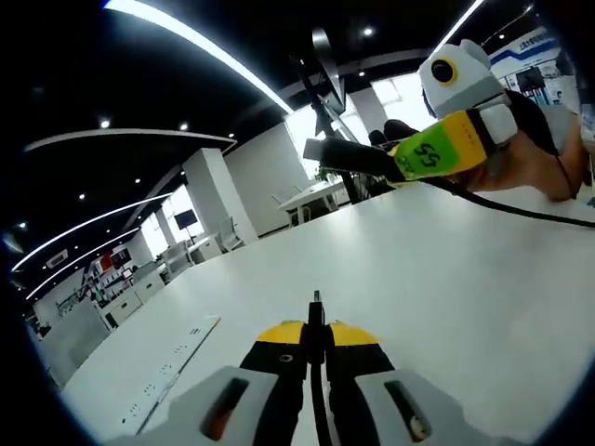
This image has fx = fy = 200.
- What's the distance from my viewpoint to the flat white perforated strip at 171,366?
- about 0.15 m
- how far is the flat white perforated strip at 171,366 from the smooth white table at 446,279 in real life
- about 0.33 m
- With the smooth white table at 446,279 as zero, what's the depth of point 271,197?
- about 4.79 m
- Point 196,307 or point 214,97, farther from camera?
- point 214,97
- Looking at this photo, is point 363,79 farther from the camera than point 464,262?
- yep
- Compare point 229,100 with point 165,224: which one is closer to the camera?
- point 229,100
